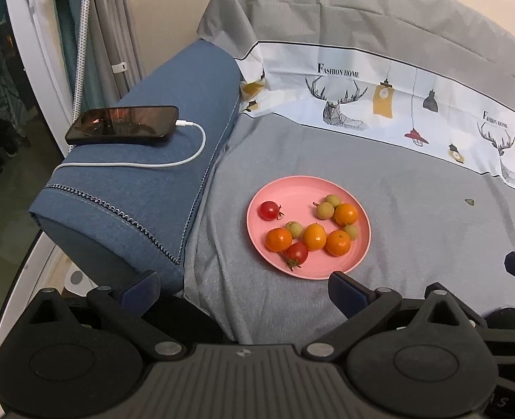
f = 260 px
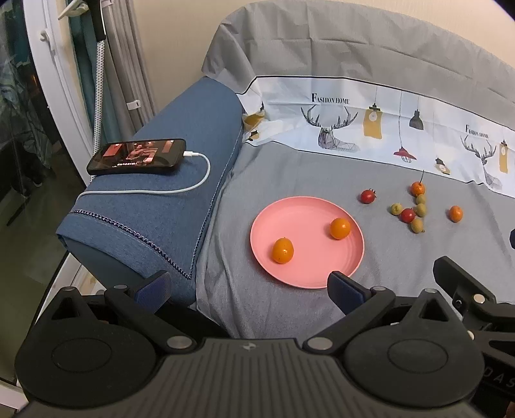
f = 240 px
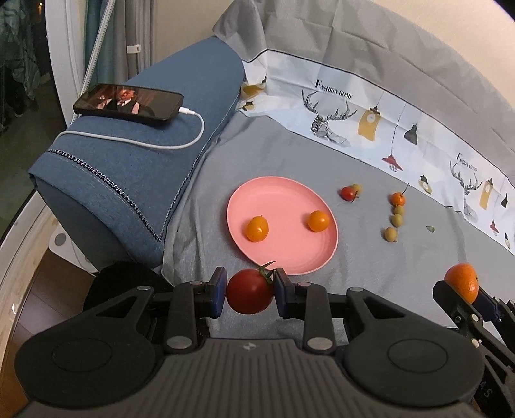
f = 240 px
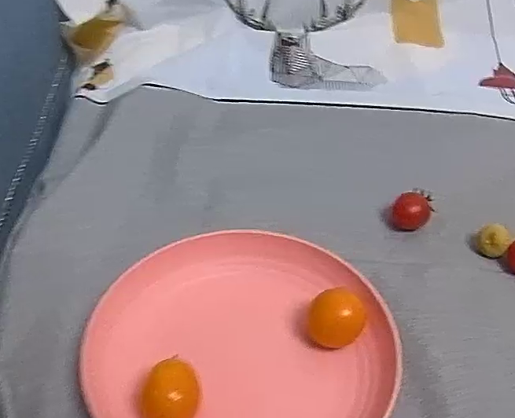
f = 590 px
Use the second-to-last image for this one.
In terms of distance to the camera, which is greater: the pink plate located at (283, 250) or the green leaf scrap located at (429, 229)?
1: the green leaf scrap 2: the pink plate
1
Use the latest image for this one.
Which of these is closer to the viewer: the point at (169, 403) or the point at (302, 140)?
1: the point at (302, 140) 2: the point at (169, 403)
2
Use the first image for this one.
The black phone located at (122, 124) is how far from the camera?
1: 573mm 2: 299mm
2
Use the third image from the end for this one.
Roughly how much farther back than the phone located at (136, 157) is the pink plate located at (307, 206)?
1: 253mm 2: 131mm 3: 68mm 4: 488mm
2
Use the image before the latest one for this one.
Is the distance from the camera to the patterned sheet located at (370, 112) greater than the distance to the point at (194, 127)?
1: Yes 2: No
1
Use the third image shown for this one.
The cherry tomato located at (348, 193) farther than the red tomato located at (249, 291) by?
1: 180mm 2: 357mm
2
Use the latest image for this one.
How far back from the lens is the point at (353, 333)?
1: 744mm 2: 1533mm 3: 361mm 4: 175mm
3
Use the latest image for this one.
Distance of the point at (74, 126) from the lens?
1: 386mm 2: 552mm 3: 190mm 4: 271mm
2
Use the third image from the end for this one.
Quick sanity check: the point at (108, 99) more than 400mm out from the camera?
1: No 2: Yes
2
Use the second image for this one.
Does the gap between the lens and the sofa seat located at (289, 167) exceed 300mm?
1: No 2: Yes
2
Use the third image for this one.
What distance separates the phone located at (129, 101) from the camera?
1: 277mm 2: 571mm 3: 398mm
1
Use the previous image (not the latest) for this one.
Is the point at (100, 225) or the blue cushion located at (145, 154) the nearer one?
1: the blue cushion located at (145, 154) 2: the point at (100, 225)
2
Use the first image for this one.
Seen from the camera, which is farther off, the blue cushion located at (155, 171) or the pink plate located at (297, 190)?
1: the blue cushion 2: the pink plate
2
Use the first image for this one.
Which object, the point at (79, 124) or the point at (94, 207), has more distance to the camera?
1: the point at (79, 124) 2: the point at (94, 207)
1
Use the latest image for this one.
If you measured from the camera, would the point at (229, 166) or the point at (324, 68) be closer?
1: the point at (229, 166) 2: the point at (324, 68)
1
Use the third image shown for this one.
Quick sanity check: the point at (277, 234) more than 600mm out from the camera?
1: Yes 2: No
2
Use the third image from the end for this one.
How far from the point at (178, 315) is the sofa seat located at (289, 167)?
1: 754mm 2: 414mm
2
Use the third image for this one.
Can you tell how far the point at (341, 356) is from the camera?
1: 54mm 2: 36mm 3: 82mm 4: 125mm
1
